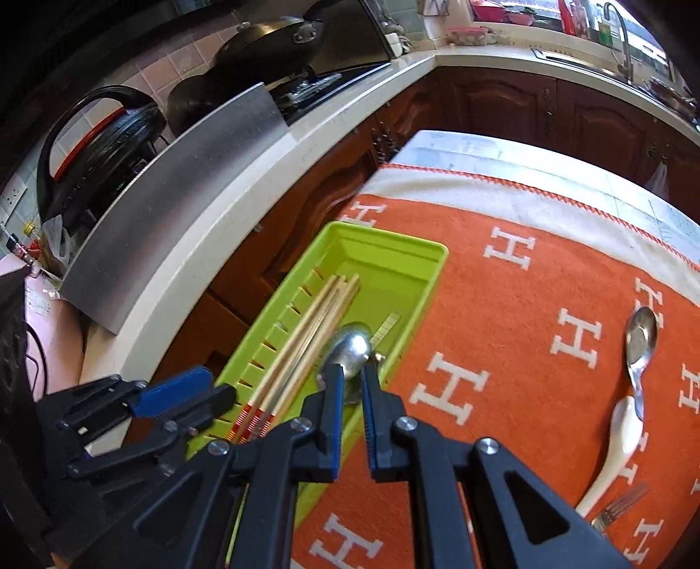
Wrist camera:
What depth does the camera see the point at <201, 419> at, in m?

0.11 m

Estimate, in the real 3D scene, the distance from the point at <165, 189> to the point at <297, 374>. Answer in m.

0.24 m

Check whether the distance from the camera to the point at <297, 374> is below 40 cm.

yes

